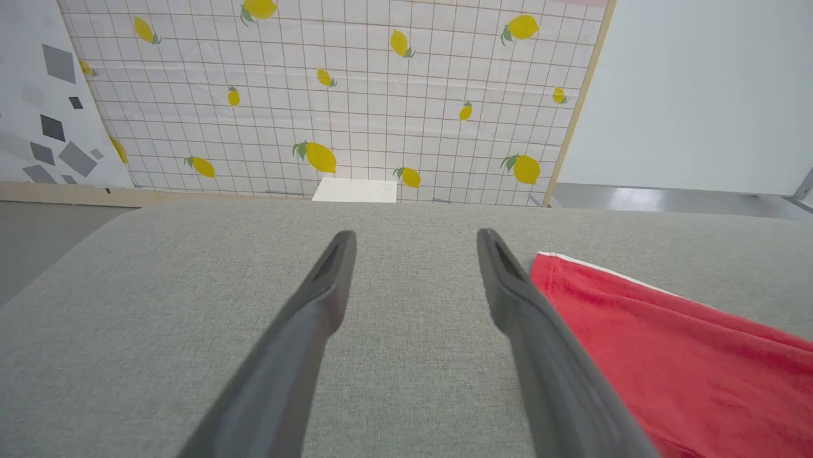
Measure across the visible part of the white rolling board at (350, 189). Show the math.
Real size ≈ 21.6 cm
Edges: (317, 189), (396, 191)
Size in the image = √((396 - 317)² + (191 - 189)²) = 79 px
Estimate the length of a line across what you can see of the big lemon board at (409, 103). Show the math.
Real size ≈ 123.7 cm
Edges: (97, 103), (582, 103)
Size in the image = 582 - 97 = 485 px
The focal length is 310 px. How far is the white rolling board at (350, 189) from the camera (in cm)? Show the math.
Depth = focal length · real size / size in the image = 310 · 21.6 / 79 = 84.8 cm
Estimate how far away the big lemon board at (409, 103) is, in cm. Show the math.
Depth = focal length · real size / size in the image = 310 · 123.7 / 485 = 79.1 cm
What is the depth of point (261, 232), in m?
0.326
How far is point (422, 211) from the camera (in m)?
0.386
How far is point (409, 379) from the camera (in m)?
0.197
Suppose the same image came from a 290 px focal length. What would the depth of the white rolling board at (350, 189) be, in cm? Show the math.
Depth = focal length · real size / size in the image = 290 · 21.6 / 79 = 79.3 cm
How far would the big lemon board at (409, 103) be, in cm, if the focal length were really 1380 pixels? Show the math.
Depth = focal length · real size / size in the image = 1380 · 123.7 / 485 = 352.0 cm
